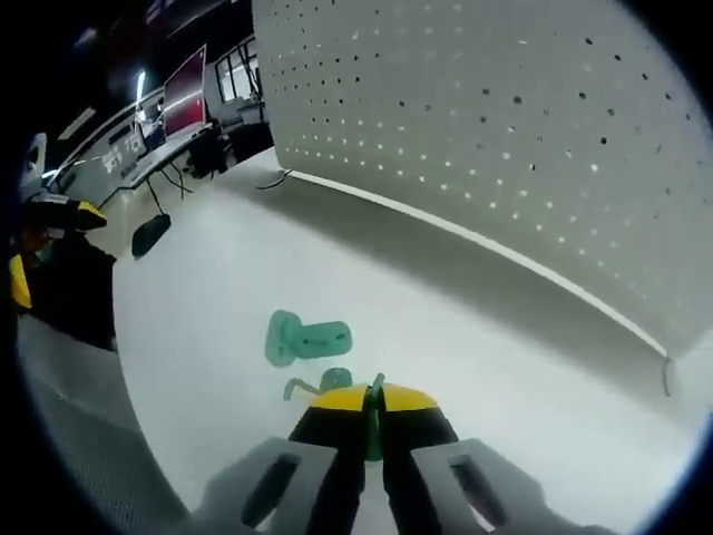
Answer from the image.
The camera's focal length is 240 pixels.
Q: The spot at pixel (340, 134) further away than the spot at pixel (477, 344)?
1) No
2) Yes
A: 2
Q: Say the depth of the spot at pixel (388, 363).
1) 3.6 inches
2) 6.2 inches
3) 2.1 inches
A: 2
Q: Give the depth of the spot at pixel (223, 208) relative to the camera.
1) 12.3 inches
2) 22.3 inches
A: 1
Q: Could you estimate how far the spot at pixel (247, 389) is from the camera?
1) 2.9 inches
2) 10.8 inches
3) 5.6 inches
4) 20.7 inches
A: 3
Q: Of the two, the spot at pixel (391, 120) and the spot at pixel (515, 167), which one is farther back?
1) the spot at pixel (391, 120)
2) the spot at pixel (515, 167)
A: 1
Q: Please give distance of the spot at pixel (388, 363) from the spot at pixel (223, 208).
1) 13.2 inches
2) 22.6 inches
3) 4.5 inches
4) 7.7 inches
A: 1
